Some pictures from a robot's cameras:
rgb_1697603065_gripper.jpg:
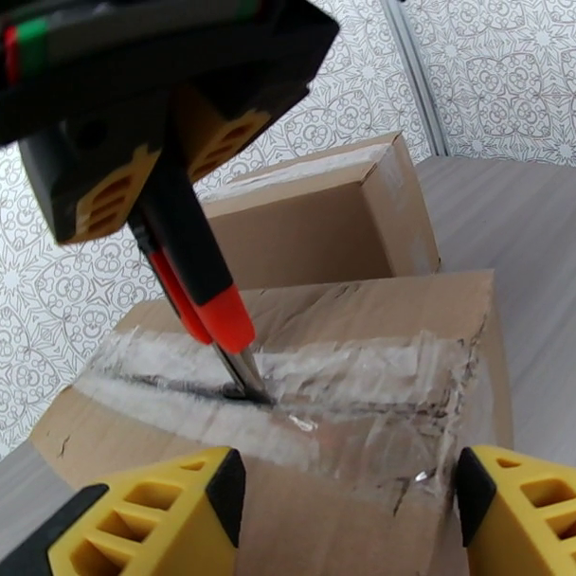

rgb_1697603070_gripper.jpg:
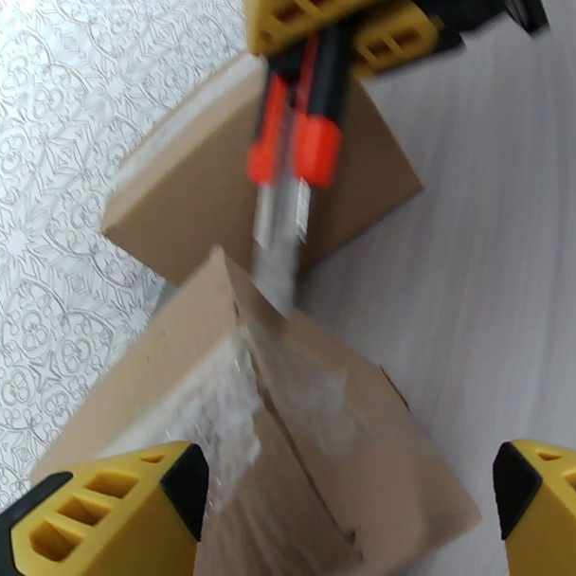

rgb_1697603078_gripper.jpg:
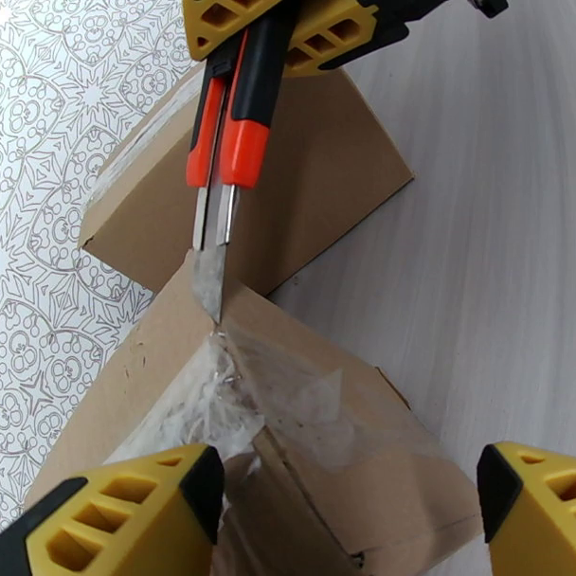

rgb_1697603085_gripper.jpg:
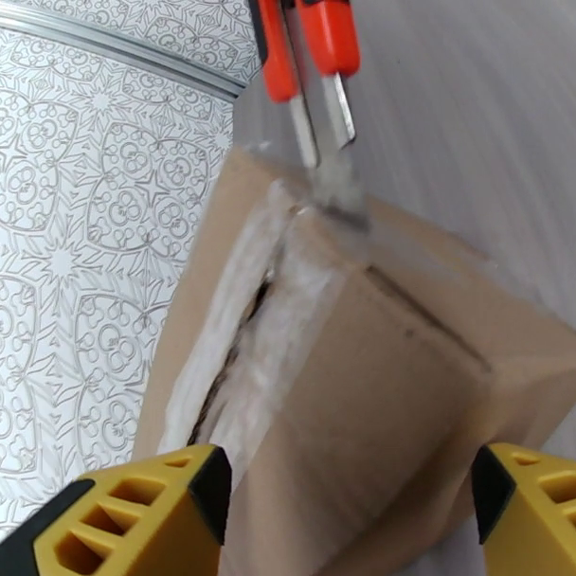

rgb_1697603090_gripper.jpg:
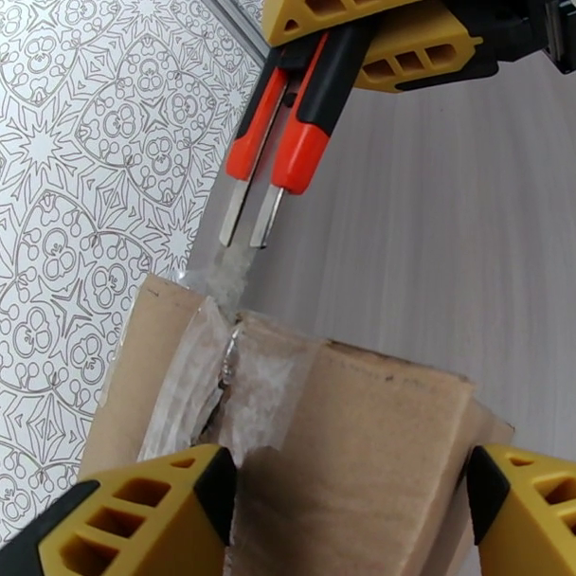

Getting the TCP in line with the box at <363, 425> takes 0.1 inches to the right and 0.6 inches up.
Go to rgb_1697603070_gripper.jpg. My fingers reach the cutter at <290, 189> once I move 0.8 inches to the left, 2.0 inches up and 2.6 inches forward.
